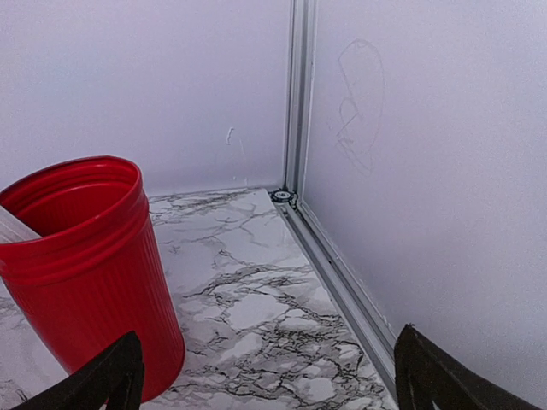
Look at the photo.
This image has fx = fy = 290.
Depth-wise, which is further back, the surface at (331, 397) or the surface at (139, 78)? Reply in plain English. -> The surface at (139, 78) is the more distant one.
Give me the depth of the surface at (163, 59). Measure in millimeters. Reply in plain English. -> 399 mm.
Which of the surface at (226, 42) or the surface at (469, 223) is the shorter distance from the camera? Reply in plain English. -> The surface at (469, 223) is closest.
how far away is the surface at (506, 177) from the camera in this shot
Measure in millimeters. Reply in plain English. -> Somewhere near 152 mm.
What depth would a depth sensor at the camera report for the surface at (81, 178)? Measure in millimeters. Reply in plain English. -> It's roughly 185 mm from the lens.
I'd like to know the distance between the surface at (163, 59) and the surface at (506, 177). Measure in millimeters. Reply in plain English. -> Estimated: 452 mm.
